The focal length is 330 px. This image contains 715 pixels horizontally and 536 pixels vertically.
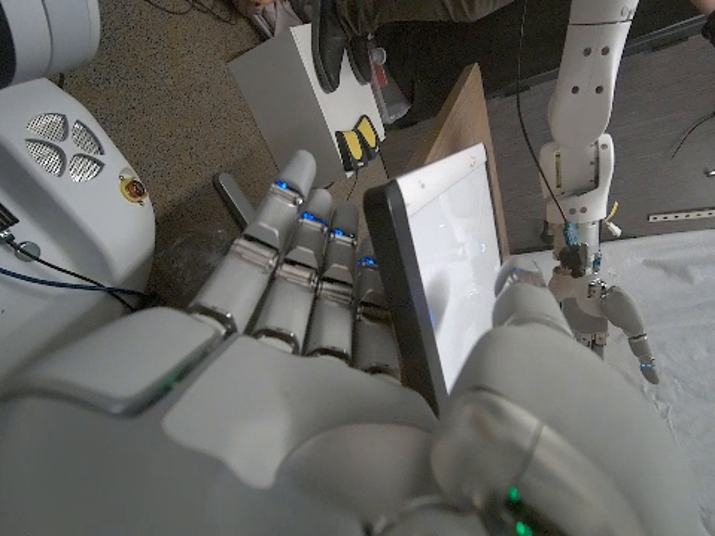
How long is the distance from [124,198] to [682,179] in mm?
2318

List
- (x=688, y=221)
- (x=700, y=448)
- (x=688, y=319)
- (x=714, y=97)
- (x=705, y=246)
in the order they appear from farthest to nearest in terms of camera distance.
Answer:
(x=688, y=221), (x=714, y=97), (x=705, y=246), (x=688, y=319), (x=700, y=448)

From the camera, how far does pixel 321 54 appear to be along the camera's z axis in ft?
3.958

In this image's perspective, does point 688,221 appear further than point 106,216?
Yes

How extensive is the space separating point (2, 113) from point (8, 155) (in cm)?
4.9

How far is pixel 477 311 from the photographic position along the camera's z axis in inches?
7.95

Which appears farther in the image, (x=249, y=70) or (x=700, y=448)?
(x=249, y=70)

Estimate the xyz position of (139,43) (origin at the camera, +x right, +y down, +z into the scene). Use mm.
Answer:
(-616, -588, 1001)

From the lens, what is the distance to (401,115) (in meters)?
1.785

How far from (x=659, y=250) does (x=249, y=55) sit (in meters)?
1.474

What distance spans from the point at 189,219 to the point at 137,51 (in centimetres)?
44.5

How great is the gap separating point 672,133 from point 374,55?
1.477m

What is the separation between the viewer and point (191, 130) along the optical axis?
3.648 ft

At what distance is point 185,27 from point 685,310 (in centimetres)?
166.7

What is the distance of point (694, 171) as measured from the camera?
1551mm

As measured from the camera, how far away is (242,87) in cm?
128.0

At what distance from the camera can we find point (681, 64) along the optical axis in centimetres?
137.1

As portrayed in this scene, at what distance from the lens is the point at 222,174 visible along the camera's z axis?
3.801 ft

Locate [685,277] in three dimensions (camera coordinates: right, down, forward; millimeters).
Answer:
(927, 26, 865)

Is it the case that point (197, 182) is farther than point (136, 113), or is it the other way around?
point (197, 182)

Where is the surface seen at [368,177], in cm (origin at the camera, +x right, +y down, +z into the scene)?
(7.4, -50.4, 201.9)

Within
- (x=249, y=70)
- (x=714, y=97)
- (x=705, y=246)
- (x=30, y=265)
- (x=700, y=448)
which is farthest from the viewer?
(x=714, y=97)

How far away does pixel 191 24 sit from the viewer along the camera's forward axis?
1.150m
